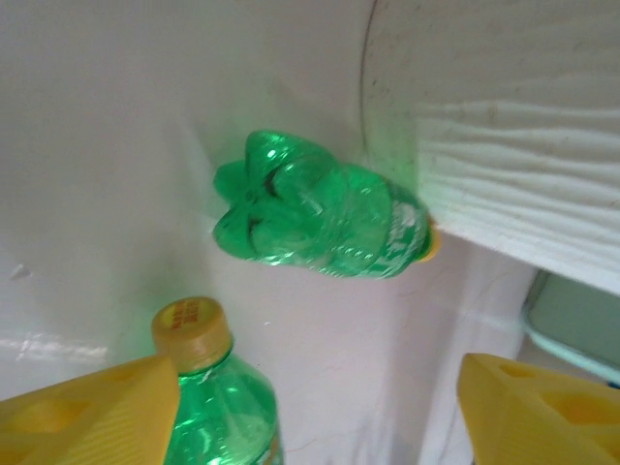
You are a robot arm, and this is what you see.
Measured from the fingertips, the bin @ (x=484, y=145) is 0.143 metres away.
